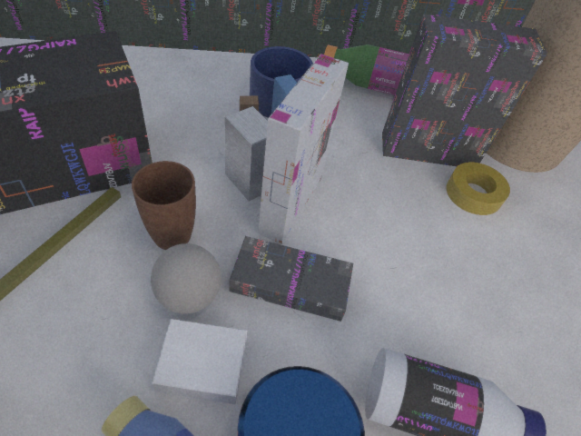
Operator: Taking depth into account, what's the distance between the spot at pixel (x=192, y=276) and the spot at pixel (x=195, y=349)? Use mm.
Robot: 55 millimeters
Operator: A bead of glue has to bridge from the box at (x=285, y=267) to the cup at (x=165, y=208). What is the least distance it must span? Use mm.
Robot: 48 millimeters
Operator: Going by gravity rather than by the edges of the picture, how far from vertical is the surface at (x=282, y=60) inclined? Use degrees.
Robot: 0 deg
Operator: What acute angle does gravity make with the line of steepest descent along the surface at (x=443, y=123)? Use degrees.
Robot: 0 deg
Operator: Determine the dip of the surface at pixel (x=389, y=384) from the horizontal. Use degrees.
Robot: 19 deg
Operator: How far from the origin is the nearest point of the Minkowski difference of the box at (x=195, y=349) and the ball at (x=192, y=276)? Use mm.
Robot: 5 millimeters
